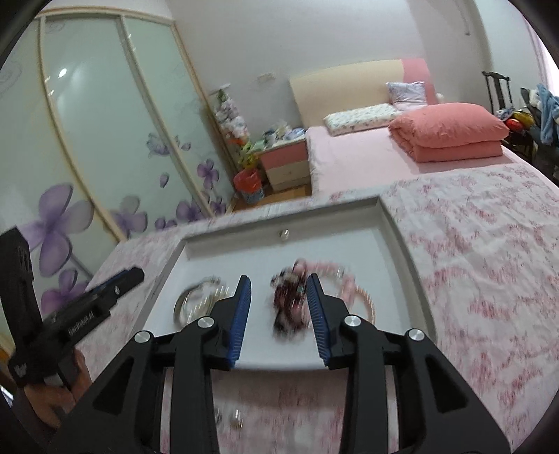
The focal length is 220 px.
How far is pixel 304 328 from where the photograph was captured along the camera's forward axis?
19.3 cm

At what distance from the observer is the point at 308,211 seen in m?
0.299

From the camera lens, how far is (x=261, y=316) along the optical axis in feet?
0.727

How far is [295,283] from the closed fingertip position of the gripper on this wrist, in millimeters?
93

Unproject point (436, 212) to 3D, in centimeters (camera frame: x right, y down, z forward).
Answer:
(22.3, -2.1, 24.7)

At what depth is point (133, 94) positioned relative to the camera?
1.023 metres

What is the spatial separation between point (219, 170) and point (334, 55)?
5.393 feet

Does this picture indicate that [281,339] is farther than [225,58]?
No

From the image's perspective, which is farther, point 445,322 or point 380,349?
point 445,322

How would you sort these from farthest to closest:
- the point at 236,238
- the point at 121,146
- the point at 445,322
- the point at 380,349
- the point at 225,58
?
the point at 225,58 > the point at 121,146 > the point at 236,238 > the point at 445,322 > the point at 380,349

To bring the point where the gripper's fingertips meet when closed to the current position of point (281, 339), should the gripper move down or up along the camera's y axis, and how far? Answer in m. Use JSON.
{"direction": "down", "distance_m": 0.074}

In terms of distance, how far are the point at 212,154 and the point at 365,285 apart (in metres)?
2.056

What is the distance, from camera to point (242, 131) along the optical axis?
6.407ft

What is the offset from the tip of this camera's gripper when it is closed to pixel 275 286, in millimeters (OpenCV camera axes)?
(-5, 30, 104)

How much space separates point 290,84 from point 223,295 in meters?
2.073

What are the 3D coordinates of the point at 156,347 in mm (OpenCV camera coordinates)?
(-48, 47, 65)

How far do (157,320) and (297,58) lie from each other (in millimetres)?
2229

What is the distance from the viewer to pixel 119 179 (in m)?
0.944

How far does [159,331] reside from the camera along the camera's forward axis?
23.9cm

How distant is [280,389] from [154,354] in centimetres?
13.8

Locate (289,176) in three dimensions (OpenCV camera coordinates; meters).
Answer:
(0.100, -0.477, 2.014)

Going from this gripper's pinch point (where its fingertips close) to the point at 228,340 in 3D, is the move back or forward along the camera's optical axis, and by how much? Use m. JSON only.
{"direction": "back", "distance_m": 0.055}

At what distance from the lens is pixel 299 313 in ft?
0.639

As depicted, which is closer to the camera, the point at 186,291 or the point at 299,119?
the point at 186,291

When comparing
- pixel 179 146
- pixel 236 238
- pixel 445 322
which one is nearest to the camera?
pixel 445 322

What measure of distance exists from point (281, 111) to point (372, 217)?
203.0cm

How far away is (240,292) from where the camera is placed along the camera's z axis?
10.6cm
